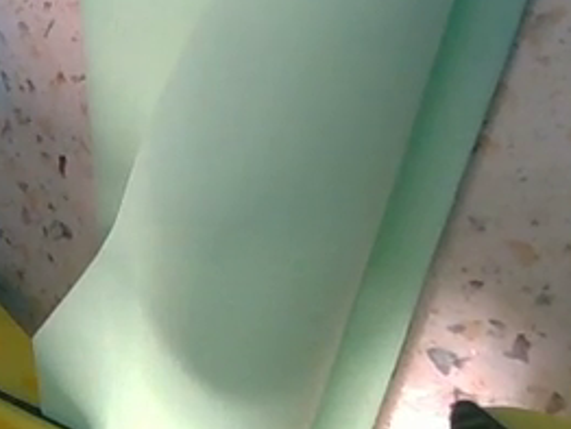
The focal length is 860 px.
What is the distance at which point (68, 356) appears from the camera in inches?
4.86

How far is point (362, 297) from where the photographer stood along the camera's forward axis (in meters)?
0.116

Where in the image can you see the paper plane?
(295,258)

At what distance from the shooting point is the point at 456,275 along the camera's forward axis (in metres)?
0.108

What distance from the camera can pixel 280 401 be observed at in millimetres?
111

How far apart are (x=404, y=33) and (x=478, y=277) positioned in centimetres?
3.1

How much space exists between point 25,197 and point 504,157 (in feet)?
0.289

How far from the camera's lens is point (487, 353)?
10.8cm

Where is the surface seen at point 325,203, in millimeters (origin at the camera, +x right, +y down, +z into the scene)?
(5, -1, 103)

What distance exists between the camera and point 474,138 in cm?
10.3

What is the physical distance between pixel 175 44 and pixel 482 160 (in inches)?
1.93

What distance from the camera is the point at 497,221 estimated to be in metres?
0.104

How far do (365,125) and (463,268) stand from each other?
0.022m

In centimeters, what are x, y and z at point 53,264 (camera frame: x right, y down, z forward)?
(-4.1, 0.9, 15.0)

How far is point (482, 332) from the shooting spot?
0.108 m
